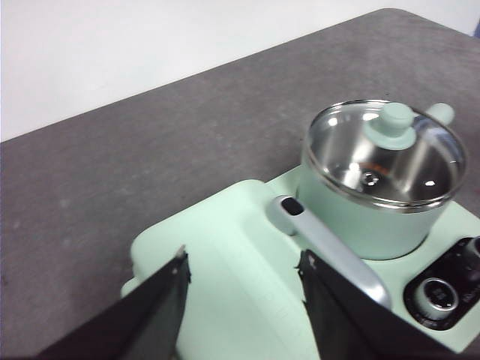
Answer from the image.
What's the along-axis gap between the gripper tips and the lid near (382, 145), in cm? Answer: 21
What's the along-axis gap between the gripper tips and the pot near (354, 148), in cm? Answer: 26
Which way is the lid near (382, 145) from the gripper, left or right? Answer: right
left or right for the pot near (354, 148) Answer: right
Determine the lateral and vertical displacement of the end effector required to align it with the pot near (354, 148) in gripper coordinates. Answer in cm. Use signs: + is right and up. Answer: (12, -3)
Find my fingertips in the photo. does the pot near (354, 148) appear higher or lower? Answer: higher
